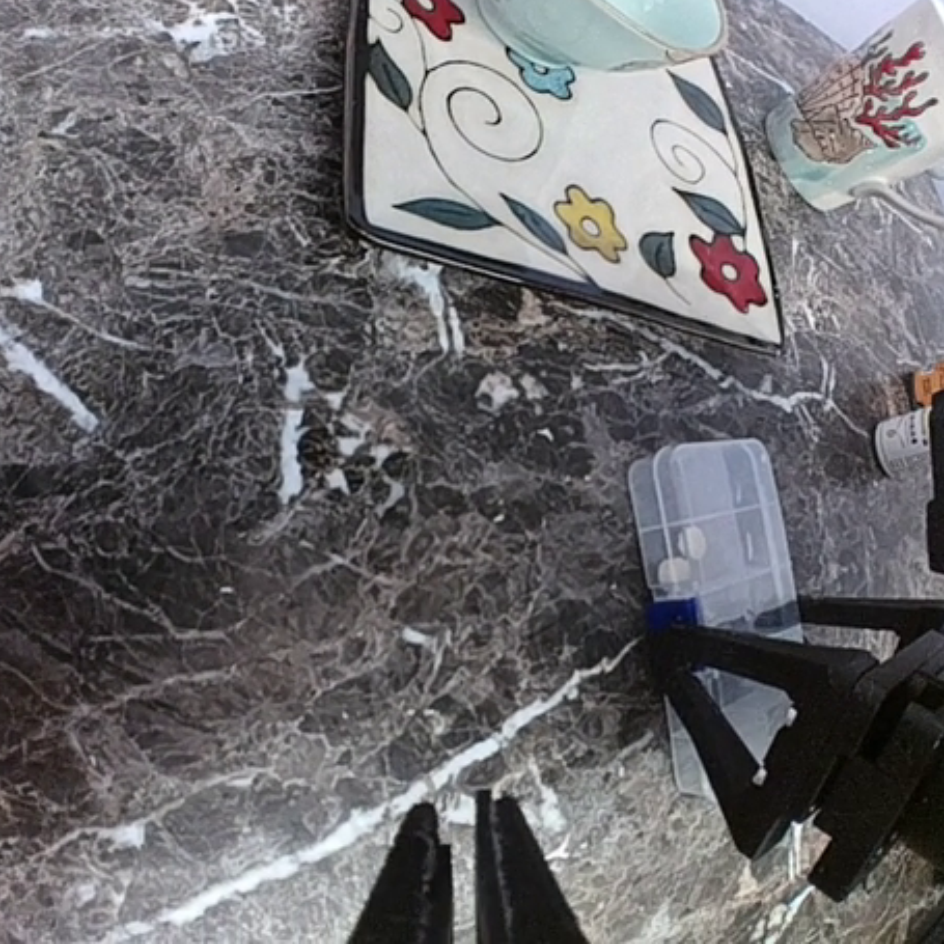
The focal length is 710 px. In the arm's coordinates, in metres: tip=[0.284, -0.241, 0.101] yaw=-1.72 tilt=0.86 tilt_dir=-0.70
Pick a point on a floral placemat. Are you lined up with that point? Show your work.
Floral placemat: pixel (588, 185)
Spot straight below the gripper: (279, 750)
Offset right in the picture: about 0.108 m
Offset up in the picture: about 0.198 m
Picture right, in the arm's axes = (cos(yaw), sin(yaw)) = (cos(-1.72), sin(-1.72)) = (-0.149, -0.989)
Picture up, in the arm's axes = (-sin(yaw), cos(yaw)) = (0.989, -0.149)
Move = offset right * picture right + offset up * picture up = 0.108 * (-0.149, -0.989) + 0.198 * (0.989, -0.149) = (0.180, -0.136) m
Target = tip + move = (0.284, -0.241) + (0.180, -0.136) = (0.464, -0.377) m
Distance to move = sqrt(0.180^2 + (-0.136)^2) = 0.226 m
Lined up (within 0.02 m)? 0.226 >= 0.02, so no
